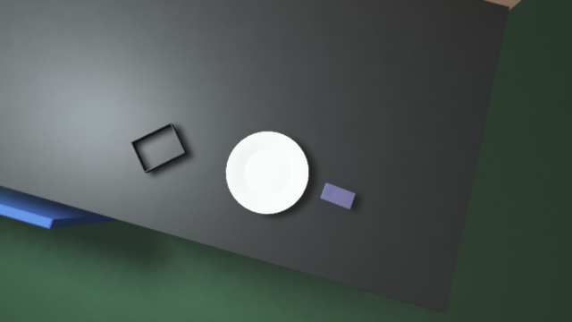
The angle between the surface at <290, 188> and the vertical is 71 degrees.
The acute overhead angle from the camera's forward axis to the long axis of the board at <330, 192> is 73 degrees.
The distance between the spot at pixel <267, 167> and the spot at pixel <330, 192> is 21.5 cm.
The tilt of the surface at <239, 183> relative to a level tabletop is 21 degrees.
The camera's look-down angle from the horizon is 83 degrees.
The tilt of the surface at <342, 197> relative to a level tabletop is 0 degrees.
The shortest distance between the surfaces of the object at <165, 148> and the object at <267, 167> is 13.8 cm.
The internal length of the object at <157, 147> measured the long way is 13.6 cm.
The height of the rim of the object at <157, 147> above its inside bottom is 2.7 cm.
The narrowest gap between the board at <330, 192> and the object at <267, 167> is 5.7 cm.
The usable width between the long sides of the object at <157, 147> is 10.5 cm.
